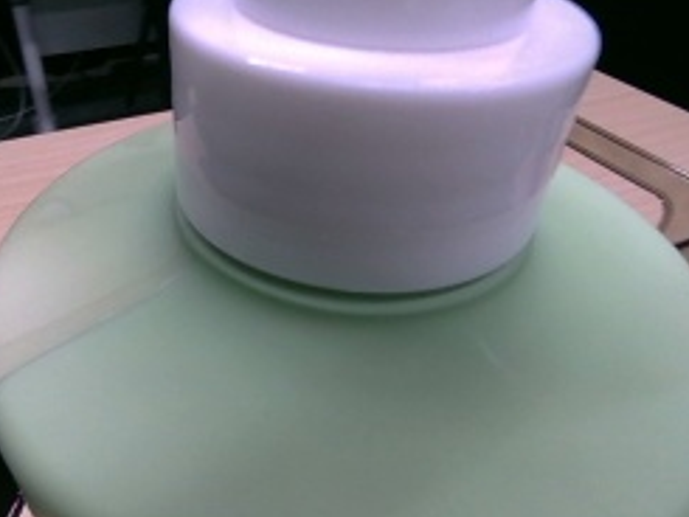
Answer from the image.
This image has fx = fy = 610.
What is the true 3D distance from pixel (82, 80) to pixel (21, 198)?
[A] 0.73 m
[B] 1.75 m
[C] 2.72 m
[D] 1.13 m
B
What is the true 3D distance from pixel (116, 91) to pixel (85, 116)?
[A] 0.09 m
[B] 0.13 m
[C] 0.19 m
C
What is the true 3D distance from pixel (122, 40) to pixel (142, 18)?
[A] 0.07 m
[B] 0.17 m
[C] 0.11 m
C
So how far away from us is pixel (116, 91) in this picture?
[A] 3.60 m
[B] 0.97 m
[C] 0.50 m
[D] 1.87 m
D
From the camera, how far is pixel (85, 116)?
[A] 0.91 m
[B] 3.26 m
[C] 0.48 m
[D] 1.73 m
D
Of pixel (21, 26) and pixel (21, 198), which sits deeper in the scene?
[A] pixel (21, 198)
[B] pixel (21, 26)
B
From where this photo was taken, how far away is pixel (142, 18)?
[A] 4.65 m
[B] 2.63 m
[C] 1.49 m
C
